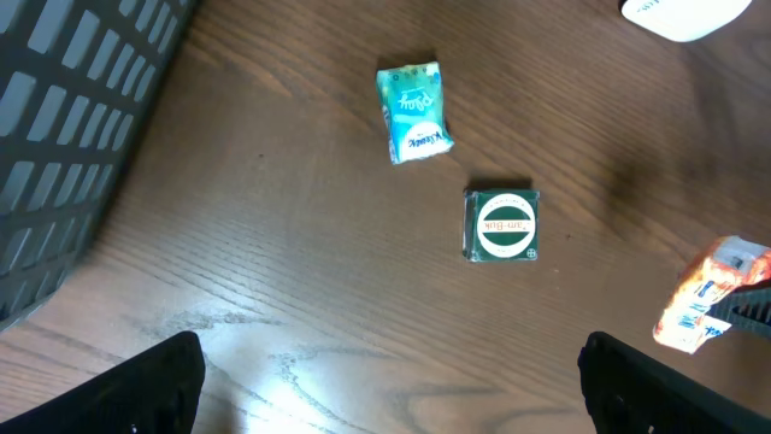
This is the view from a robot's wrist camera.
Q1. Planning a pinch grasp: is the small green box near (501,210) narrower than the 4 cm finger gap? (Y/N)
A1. N

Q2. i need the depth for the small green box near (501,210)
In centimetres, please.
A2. About 34.2 cm

